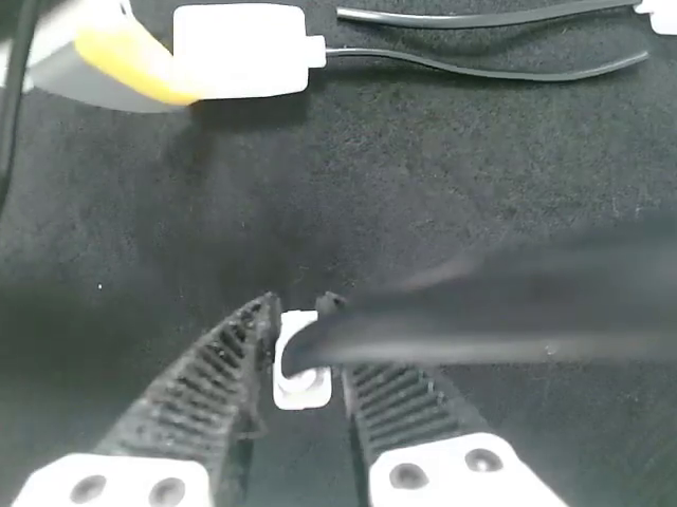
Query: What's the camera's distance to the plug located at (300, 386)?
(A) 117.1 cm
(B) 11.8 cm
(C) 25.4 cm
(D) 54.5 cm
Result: (B) 11.8 cm
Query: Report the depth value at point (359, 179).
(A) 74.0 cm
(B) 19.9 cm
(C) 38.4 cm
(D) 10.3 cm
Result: (B) 19.9 cm
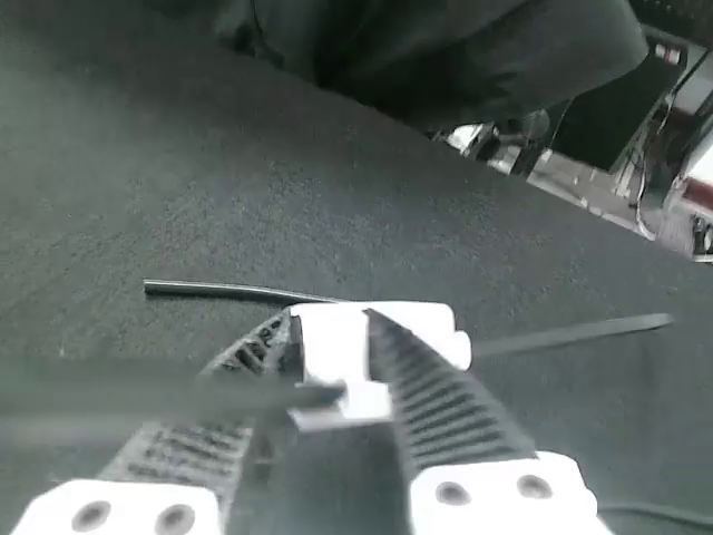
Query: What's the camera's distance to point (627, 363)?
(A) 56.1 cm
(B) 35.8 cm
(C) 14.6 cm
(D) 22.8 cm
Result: (D) 22.8 cm
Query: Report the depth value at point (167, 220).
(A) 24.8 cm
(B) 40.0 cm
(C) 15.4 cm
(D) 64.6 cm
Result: (A) 24.8 cm
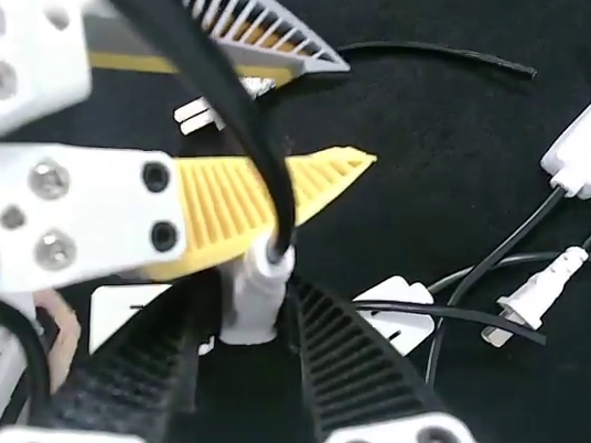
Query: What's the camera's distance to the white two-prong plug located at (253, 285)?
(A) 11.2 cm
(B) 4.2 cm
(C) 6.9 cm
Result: (A) 11.2 cm
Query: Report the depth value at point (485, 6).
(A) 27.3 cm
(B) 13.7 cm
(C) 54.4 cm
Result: (A) 27.3 cm
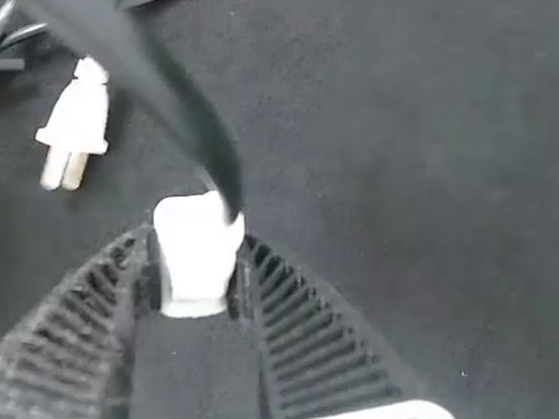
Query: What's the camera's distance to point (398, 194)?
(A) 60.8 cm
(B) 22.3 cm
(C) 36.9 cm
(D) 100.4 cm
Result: (B) 22.3 cm
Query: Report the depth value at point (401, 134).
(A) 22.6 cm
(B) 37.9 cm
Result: (A) 22.6 cm
